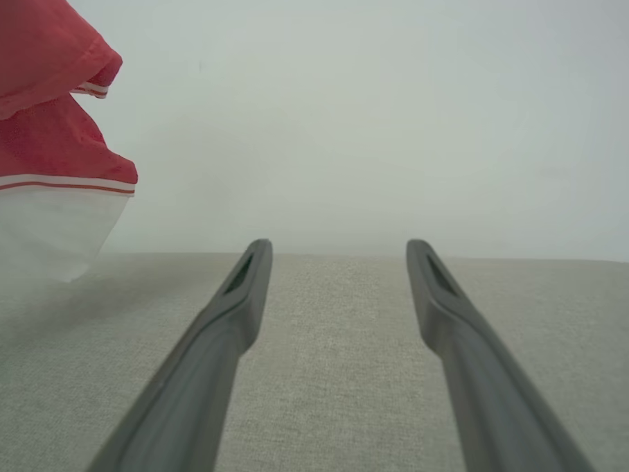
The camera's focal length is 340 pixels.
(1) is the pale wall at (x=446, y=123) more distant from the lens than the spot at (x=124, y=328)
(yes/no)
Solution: Yes
